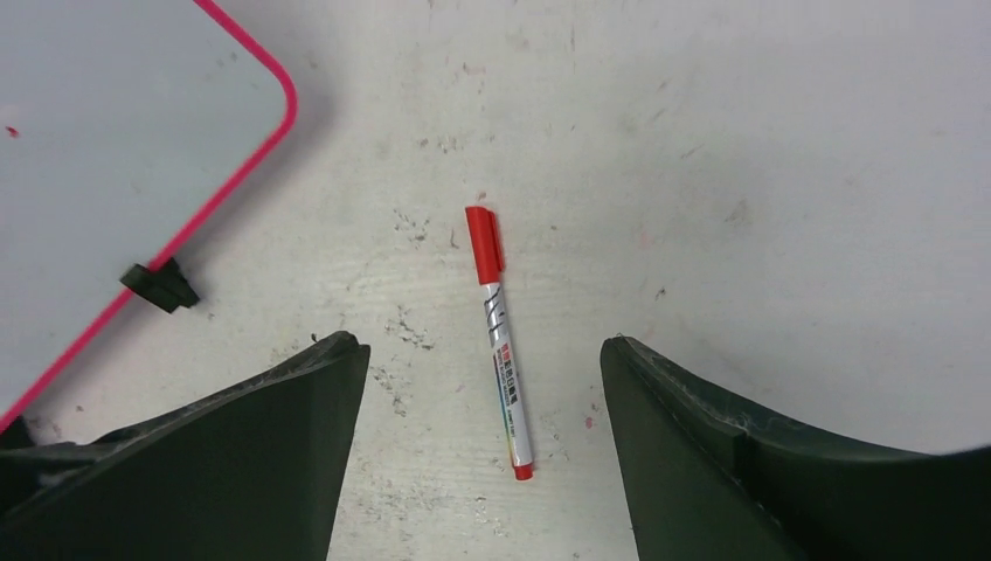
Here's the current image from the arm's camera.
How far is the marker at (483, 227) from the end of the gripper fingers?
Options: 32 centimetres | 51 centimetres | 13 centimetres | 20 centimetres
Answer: 13 centimetres
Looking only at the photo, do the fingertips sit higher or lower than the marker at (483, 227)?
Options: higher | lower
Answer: lower
